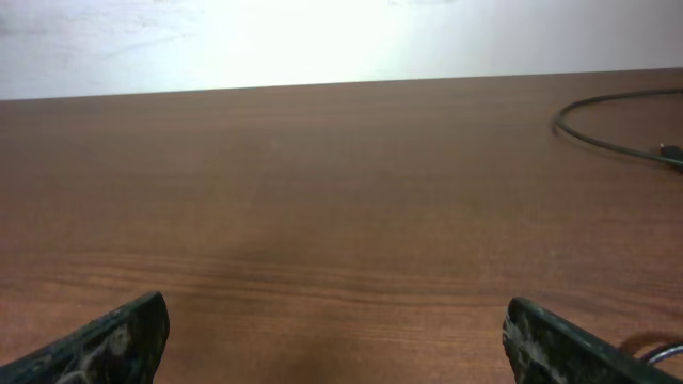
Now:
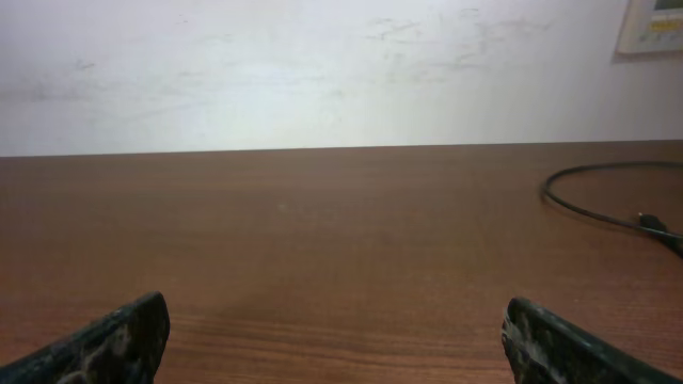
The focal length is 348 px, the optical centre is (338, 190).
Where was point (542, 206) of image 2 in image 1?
[555, 139]
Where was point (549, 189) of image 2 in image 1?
[562, 121]
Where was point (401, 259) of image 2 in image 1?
[403, 197]
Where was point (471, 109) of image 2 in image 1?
[480, 36]
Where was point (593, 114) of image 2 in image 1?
[616, 39]
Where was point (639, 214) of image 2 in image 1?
[661, 145]
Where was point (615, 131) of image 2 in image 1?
[638, 58]
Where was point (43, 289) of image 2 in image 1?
[25, 235]
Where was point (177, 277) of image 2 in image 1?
[165, 220]
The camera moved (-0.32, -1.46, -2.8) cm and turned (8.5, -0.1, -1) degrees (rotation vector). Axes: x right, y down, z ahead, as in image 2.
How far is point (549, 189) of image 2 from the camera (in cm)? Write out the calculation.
Same point in image 1: (562, 121)
Lens distortion: small
With the camera's turn undone = (562, 121) rotated by (-8.5, 0.1, 1) degrees = (560, 177)
Disparity in y = 177 - 189 = -12 px
Pixels from centre = 177 - 190 = -13 px
Depth = (focal length · move down - pixels from centre · move ahead) / disparity = (348 · (-1.46) - (-13) · (-2.8)) / (-12) = (-508.08 - 36.4) / (-12) = -544.48 / (-12) = 45.4 cm
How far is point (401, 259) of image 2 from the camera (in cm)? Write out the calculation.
Same point in image 1: (403, 197)
Lens distortion: small
With the camera's turn undone = (403, 197) rotated by (-8.5, 0.1, 1) degrees = (404, 250)
Disparity in y = 250 - 259 = -9 px, too small to triangulate
Estimated depth ≈ 36.7 cm
